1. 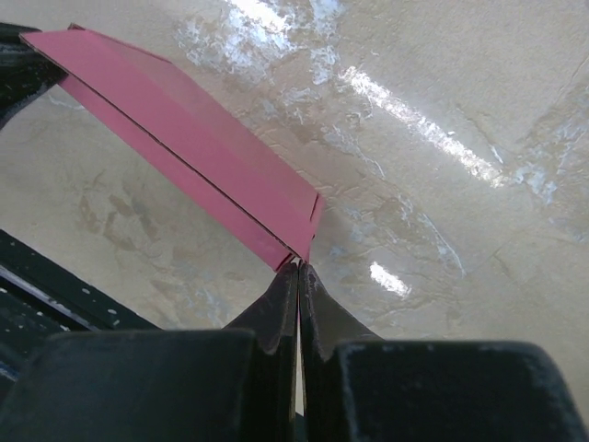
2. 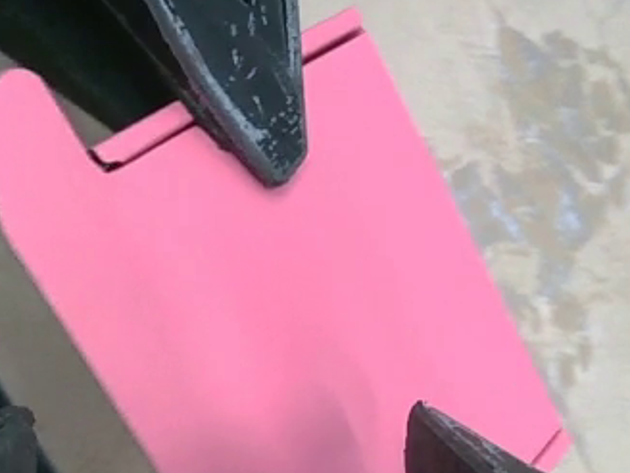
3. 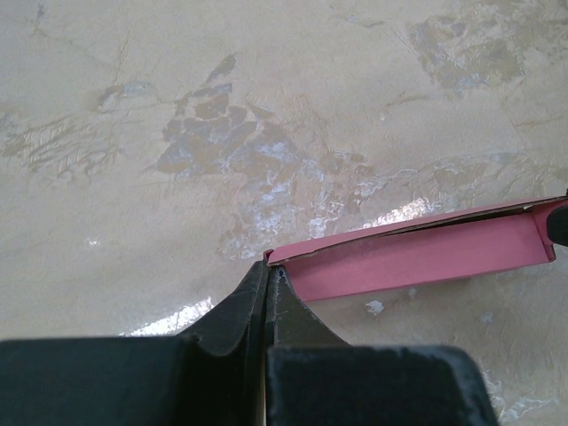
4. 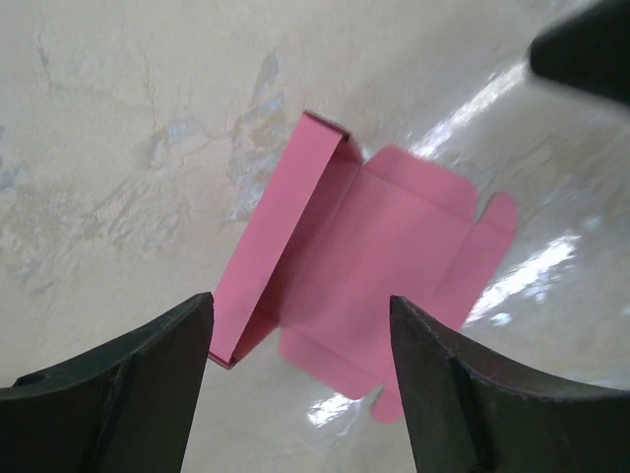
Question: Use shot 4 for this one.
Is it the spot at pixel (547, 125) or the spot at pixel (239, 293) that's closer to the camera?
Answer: The spot at pixel (239, 293).

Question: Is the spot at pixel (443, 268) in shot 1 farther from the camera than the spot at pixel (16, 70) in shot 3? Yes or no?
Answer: No.

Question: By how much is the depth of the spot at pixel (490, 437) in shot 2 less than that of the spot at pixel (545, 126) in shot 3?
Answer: 6.4 centimeters.

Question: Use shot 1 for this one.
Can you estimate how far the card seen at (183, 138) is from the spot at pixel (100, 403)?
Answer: About 11.9 centimeters.

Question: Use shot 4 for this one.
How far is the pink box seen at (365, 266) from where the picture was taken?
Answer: About 25.2 centimeters.

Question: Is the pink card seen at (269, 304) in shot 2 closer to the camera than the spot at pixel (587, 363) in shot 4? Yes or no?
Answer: Yes.

